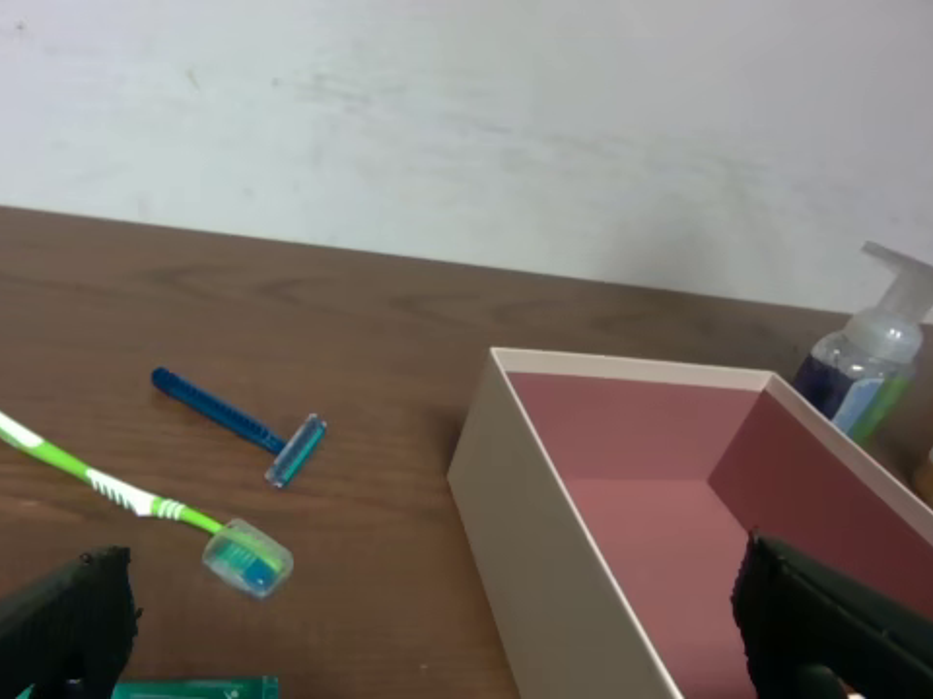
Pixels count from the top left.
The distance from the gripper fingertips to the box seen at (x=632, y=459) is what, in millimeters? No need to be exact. 344
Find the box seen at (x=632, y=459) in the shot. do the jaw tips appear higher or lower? lower
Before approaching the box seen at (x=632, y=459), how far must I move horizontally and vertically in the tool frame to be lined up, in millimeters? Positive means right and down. [136, 171]
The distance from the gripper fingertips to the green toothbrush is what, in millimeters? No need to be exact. 217
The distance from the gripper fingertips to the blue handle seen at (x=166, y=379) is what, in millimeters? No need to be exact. 326
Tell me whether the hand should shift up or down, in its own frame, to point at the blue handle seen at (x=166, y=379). down
